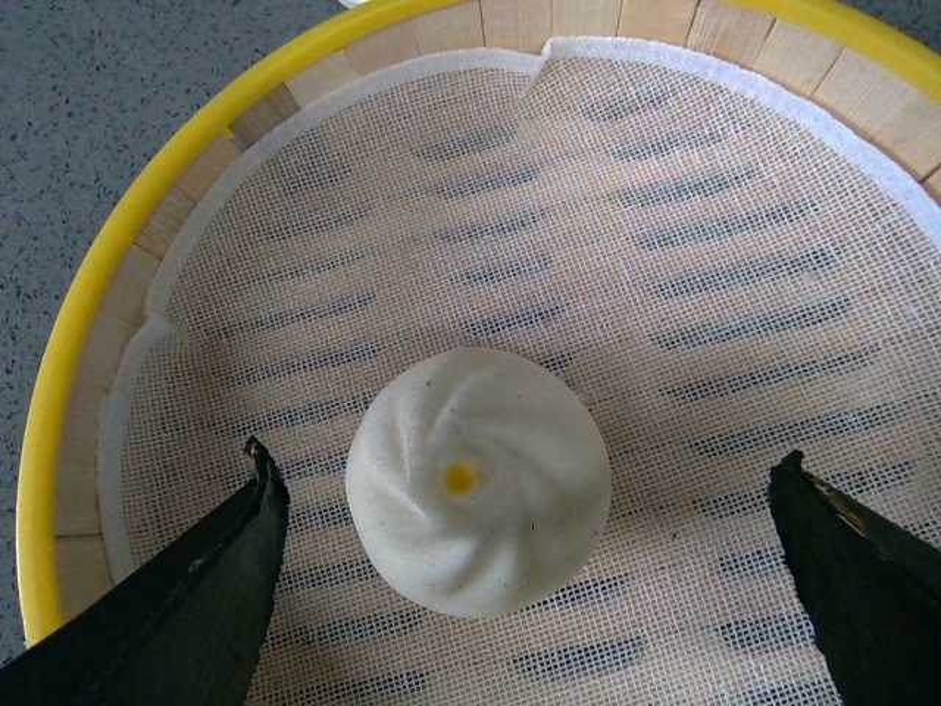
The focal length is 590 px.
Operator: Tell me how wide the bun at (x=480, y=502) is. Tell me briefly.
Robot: About 0.055 meters, judging by the image.
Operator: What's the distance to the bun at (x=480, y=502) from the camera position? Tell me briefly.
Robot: 0.109 meters from the camera.
